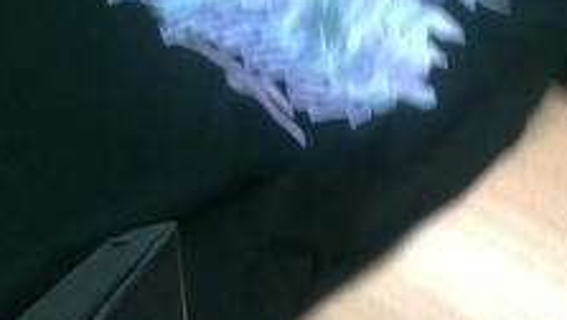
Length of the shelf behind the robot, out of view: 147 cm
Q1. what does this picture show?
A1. A blurry close-up of black printed fabric lying on a light wood-look surface, with a dark angular part at the lower left.

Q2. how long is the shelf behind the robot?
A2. 147 cm

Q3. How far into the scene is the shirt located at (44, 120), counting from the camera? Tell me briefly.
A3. Somewhere near 24.5 cm.

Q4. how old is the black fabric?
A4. Can't tell from the photo.

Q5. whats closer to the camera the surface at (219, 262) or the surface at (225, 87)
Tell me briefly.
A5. The surface at (219, 262) is nearer the lens.

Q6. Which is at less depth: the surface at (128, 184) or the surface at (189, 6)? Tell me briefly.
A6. The surface at (128, 184) is closest.

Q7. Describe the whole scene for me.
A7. Black fabric with a pale blue and lavender print fills most of the view, and the print runs off the top edge. A light wood-look surface shows at the lower right, and a dark angular part, probably the gripper, pokes in at the bottom left. The image is blurry.

